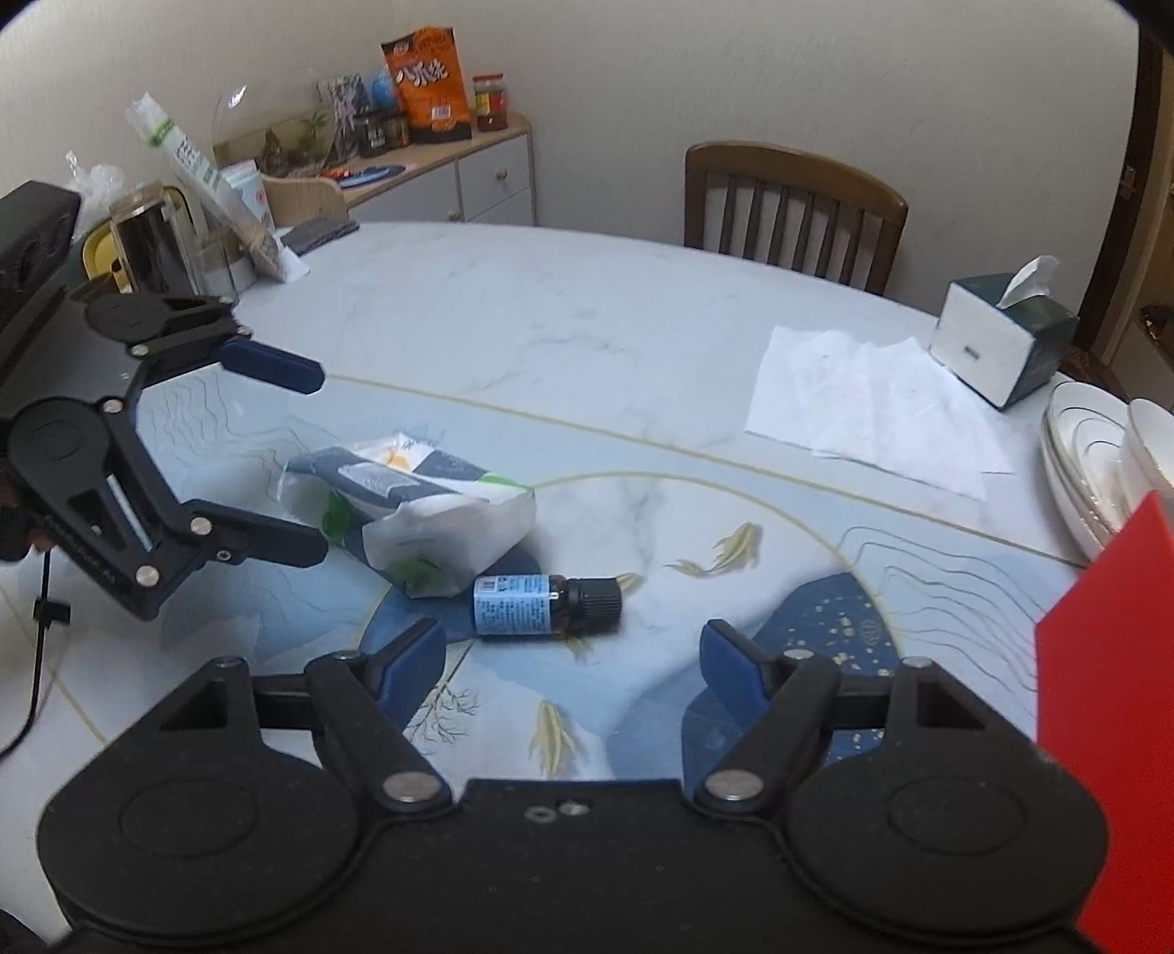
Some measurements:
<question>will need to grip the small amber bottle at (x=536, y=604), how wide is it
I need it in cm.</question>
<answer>Probably around 2.3 cm.</answer>
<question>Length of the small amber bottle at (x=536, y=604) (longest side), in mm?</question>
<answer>Approximately 61 mm.</answer>
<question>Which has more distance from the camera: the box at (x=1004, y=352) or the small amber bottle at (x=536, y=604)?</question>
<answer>That would be the box.</answer>
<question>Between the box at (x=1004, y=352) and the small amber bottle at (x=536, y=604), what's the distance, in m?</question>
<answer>Estimated: 0.389 m.</answer>
